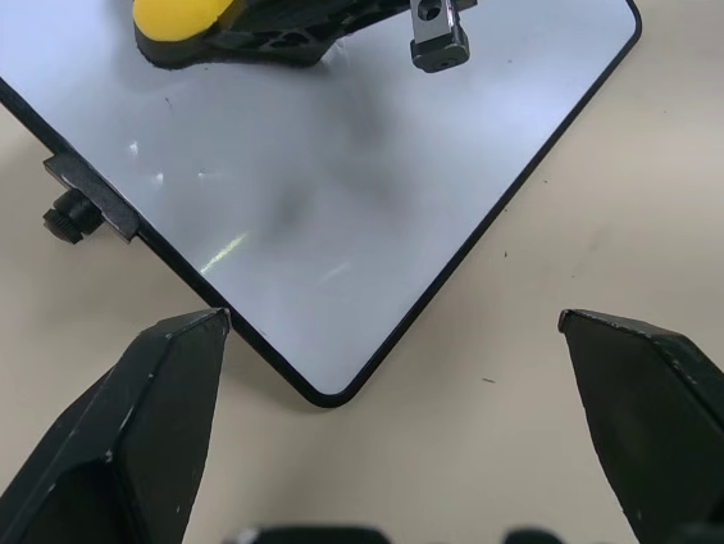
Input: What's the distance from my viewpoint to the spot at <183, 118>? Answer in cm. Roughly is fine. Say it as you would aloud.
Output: sixteen centimetres
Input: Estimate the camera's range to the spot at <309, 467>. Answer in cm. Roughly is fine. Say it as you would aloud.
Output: sixteen centimetres
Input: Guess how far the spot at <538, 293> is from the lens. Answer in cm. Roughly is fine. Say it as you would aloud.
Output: twenty centimetres
